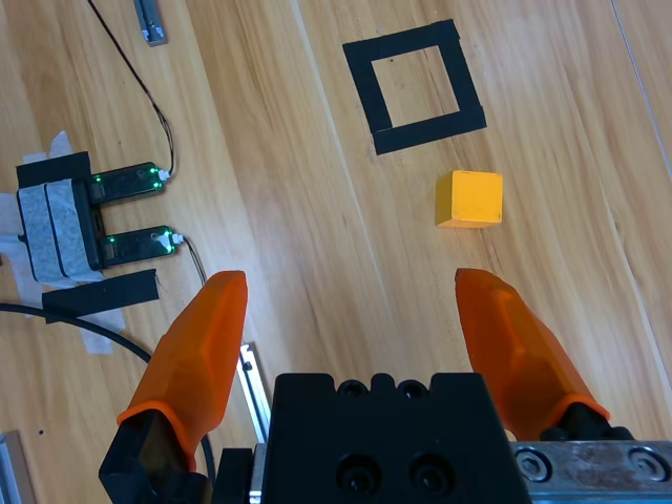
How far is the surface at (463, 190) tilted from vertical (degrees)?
89
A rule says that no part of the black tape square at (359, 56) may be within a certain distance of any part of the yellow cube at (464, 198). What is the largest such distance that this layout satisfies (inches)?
1.5
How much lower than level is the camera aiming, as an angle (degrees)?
83
